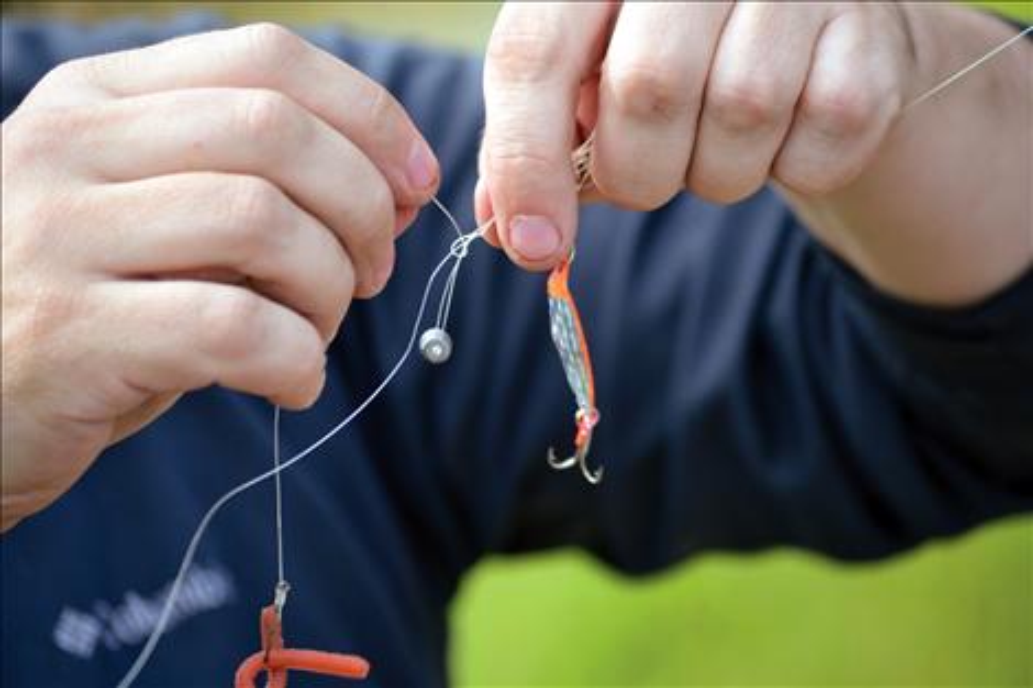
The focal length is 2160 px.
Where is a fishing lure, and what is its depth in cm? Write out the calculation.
Location: (576, 341)
Opposite edges: (572, 157), (590, 482)
Size in the image = sqrt((590 - 572)**2 + (482 - 157)**2) = 325 px
Actual size ~ 6.4 cm
Depth = focal length * actual size / size in the image = 2160 * 6.4 / 325 = 42.5 cm
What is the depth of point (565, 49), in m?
0.42
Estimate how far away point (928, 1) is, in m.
0.48
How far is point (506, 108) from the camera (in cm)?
41.7
